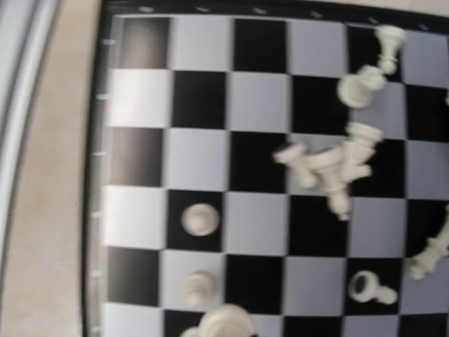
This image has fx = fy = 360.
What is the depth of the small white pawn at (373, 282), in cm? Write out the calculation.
Physical size ~ 1.3 cm
Endpoints: (372, 299), (374, 273)
Size in pixels = sqrt((374 - 372)**2 + (299 - 273)**2) = 26 px
Depth = focal length * physical size / size in pixels = 360 * 1.3 / 26 = 18.0 cm
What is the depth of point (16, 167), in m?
0.203
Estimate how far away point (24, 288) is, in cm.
19.8
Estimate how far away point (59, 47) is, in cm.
20.6
